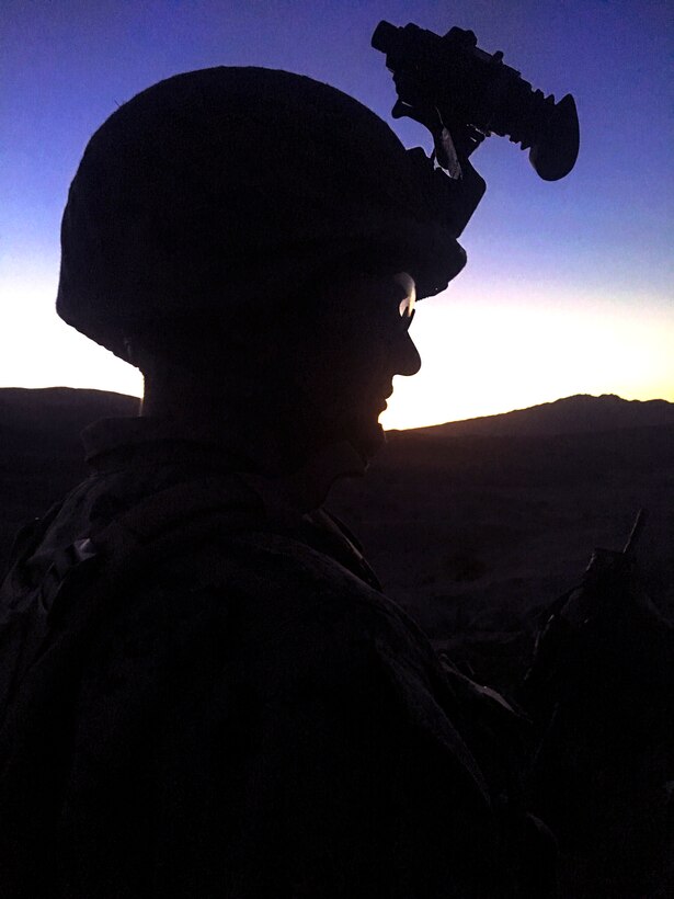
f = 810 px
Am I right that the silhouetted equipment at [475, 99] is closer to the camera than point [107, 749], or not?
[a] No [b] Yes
[a] No
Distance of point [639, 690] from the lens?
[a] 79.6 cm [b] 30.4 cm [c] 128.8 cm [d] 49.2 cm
[d] 49.2 cm
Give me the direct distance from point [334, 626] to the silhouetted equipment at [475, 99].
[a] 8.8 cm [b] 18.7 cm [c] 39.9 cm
[c] 39.9 cm
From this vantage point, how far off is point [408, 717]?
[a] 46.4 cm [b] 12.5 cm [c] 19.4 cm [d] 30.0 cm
[d] 30.0 cm
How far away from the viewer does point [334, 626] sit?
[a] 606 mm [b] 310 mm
[b] 310 mm
